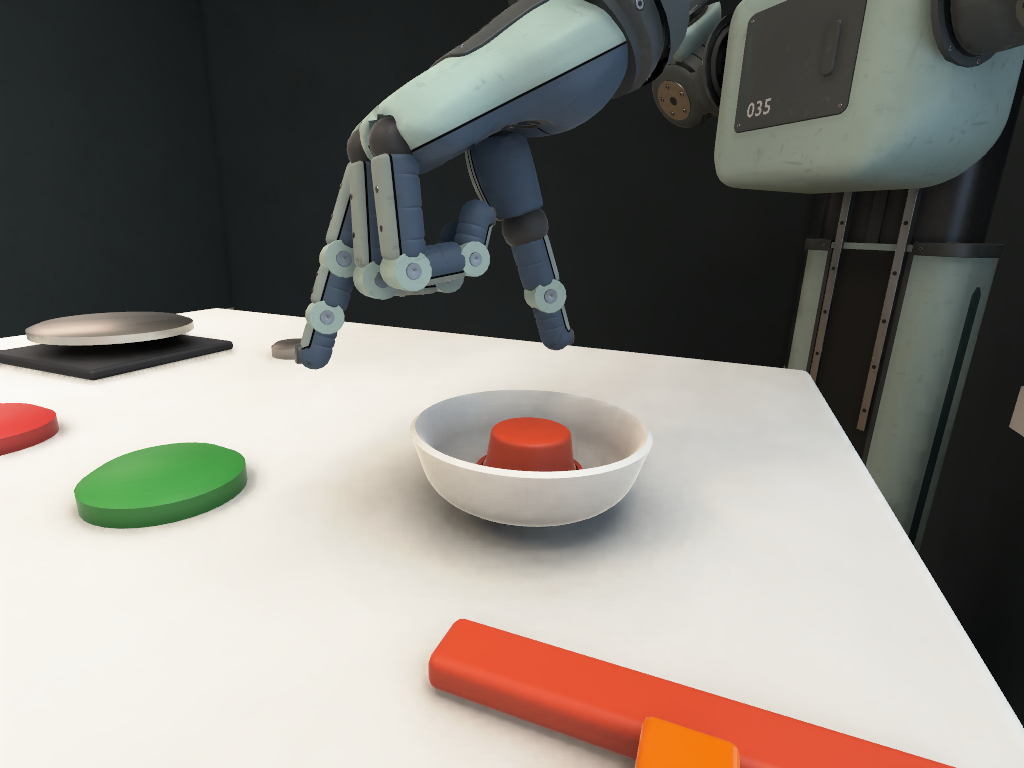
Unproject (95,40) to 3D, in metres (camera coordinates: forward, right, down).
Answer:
(3.571, -2.759, -2.275)

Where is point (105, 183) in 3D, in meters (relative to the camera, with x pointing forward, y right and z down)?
(3.738, -2.819, -1.390)

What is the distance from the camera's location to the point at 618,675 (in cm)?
12.7

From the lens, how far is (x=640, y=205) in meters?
3.421

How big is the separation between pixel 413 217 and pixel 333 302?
0.152 feet

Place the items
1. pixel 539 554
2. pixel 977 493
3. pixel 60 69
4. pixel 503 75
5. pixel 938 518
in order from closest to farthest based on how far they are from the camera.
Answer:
pixel 503 75 < pixel 539 554 < pixel 977 493 < pixel 938 518 < pixel 60 69

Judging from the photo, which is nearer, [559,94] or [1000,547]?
[559,94]

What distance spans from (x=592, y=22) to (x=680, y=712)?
7.45 inches

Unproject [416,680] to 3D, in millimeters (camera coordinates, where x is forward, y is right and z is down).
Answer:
(136, -24, 75)

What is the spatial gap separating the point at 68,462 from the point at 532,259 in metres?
0.233

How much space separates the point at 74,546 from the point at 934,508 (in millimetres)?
1284

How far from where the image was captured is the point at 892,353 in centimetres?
68.5

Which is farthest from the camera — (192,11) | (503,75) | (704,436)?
(192,11)

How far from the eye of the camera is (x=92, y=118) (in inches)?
142.23

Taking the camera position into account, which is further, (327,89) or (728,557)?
(327,89)

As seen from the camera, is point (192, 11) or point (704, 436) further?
point (192, 11)

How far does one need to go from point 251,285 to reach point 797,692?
5246mm

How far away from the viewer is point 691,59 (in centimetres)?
72.1

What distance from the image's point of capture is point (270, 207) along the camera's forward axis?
4450mm

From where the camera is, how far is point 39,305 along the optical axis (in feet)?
11.371

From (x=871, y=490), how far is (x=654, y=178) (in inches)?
135.93

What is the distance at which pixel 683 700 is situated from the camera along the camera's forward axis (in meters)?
0.120

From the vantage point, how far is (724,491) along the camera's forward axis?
24.2 cm
